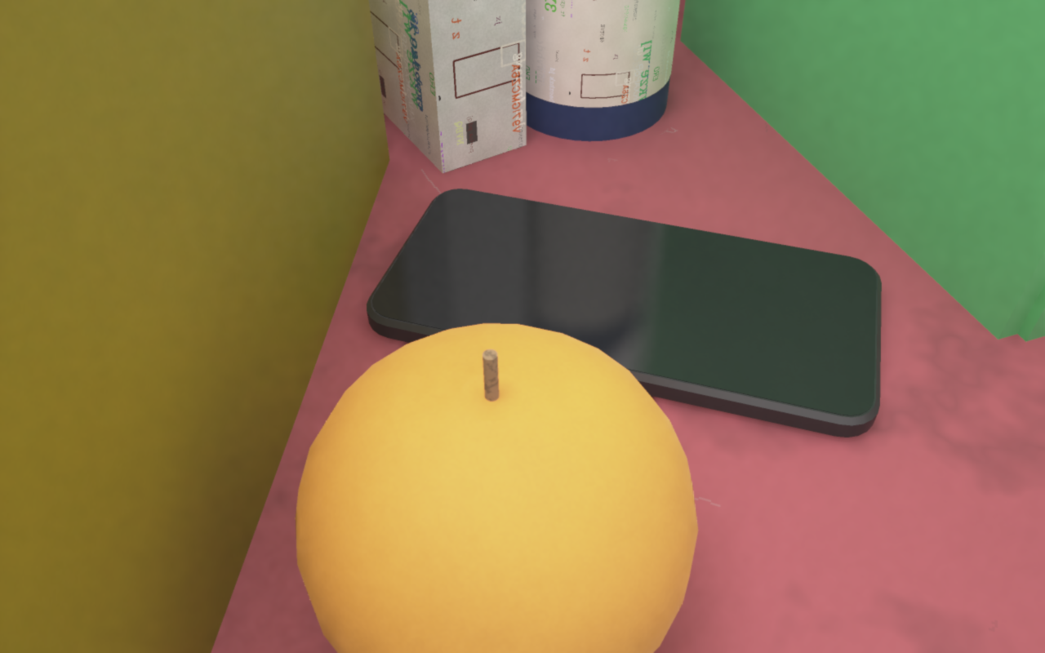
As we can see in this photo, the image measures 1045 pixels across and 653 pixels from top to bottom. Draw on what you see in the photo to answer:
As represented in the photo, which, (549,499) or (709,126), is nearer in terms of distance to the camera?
(549,499)

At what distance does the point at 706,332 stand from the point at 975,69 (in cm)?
10.5

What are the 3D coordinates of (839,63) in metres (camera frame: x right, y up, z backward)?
(0.110, 0.091, -0.298)

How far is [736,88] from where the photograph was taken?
0.36m

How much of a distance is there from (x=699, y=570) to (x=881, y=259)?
0.14 m

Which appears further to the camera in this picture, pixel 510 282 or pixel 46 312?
pixel 510 282

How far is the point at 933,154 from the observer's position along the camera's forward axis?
266 millimetres

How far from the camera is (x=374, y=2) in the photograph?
0.32 meters

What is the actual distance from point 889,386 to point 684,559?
122 millimetres

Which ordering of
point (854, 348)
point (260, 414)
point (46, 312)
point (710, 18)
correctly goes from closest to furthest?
point (46, 312) < point (260, 414) < point (854, 348) < point (710, 18)

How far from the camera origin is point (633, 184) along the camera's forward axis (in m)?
0.32

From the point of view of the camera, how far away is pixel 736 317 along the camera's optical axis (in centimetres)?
25.4

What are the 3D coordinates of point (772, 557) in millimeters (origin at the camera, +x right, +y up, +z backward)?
(60, -55, -206)

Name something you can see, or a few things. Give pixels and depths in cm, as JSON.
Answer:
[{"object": "phone", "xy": [651, 304], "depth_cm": 25.8}]

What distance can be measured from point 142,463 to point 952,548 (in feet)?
0.60

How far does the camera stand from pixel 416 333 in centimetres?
25.3

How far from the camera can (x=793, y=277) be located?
10.51 inches

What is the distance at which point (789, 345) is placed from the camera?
24.6 centimetres
